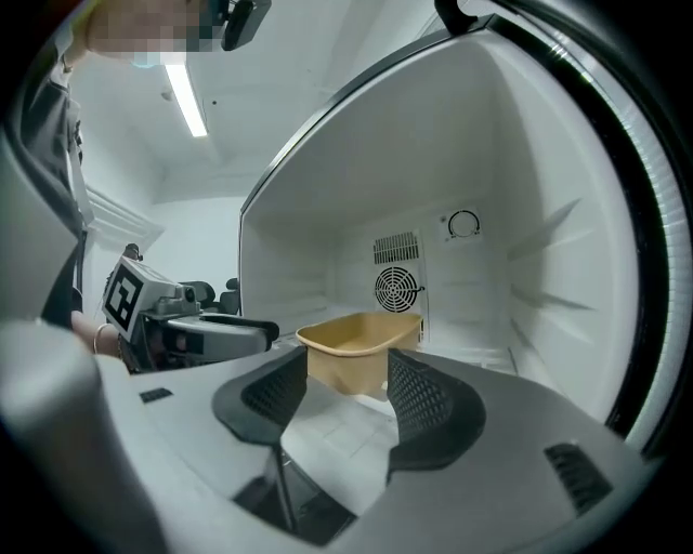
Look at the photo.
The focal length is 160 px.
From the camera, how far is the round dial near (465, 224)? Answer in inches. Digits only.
8.2
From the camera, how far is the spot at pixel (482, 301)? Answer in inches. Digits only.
7.5
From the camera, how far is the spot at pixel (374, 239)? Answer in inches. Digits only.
12.7
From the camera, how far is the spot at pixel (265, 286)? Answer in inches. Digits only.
11.5
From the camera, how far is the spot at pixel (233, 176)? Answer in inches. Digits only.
84.2
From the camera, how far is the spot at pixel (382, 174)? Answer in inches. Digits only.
6.7
